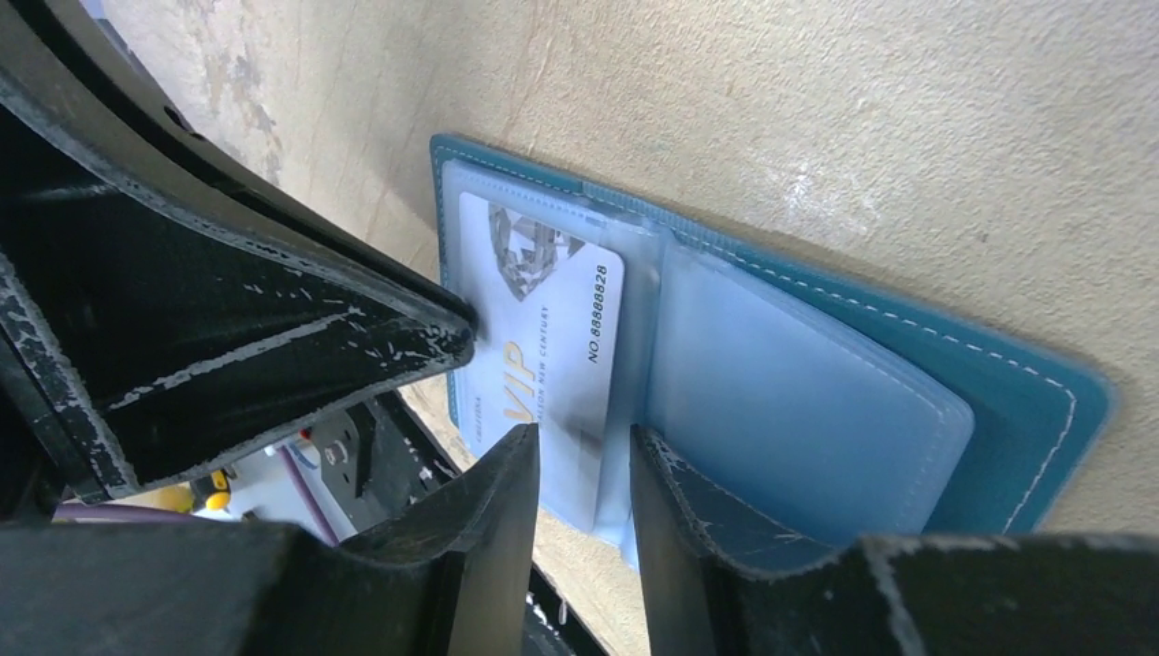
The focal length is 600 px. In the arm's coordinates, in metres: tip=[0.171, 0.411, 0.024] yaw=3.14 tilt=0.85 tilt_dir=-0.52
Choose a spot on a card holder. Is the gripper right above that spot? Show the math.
Card holder: pixel (871, 416)
Spot straight below the gripper: (592, 436)
Error right in the image: about 0.063 m
Error up in the image: about 0.032 m
Image right, in the arm's axes = (cos(yaw), sin(yaw)) = (cos(3.14), sin(3.14)) = (-1.000, 0.002)
Image up, in the arm's axes = (-sin(yaw), cos(yaw)) = (-0.002, -1.000)
Move = error right * image right + error up * image up = 0.063 * (-1.000, 0.002) + 0.032 * (-0.002, -1.000) = (-0.063, -0.032) m
Target = tip + move = (0.171, 0.411) + (-0.063, -0.032) = (0.108, 0.379) m
Distance to move = sqrt((-0.063)^2 + (-0.032)^2) = 0.071 m
Lined up (within 0.02 m)? 0.071 >= 0.02, so no
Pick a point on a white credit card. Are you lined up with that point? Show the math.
White credit card: pixel (541, 279)
Spot straight below the gripper: (592, 436)
Error right in the image: about -0.014 m
Error up in the image: about 0.038 m
Image right, in the arm's axes = (cos(yaw), sin(yaw)) = (cos(3.14), sin(3.14)) = (-1.000, 0.002)
Image up, in the arm's axes = (-sin(yaw), cos(yaw)) = (-0.002, -1.000)
Move = error right * image right + error up * image up = -0.014 * (-1.000, 0.002) + 0.038 * (-0.002, -1.000) = (0.014, -0.038) m
Target = tip + move = (0.171, 0.411) + (0.014, -0.038) = (0.185, 0.373) m
Distance to move = sqrt(0.014^2 + (-0.038)^2) = 0.040 m
Lined up (within 0.02 m)? 0.040 >= 0.02, so no
